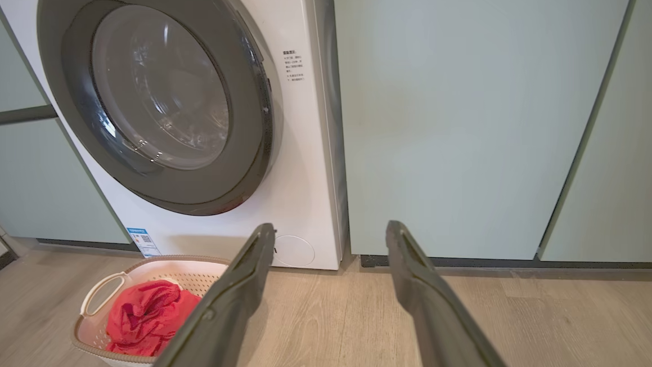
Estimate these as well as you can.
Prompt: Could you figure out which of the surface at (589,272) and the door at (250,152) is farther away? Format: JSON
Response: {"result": "surface at (589,272)"}

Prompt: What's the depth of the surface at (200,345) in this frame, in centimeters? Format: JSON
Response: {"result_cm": 6.0}

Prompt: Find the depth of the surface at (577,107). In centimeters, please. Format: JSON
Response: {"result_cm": 43.0}

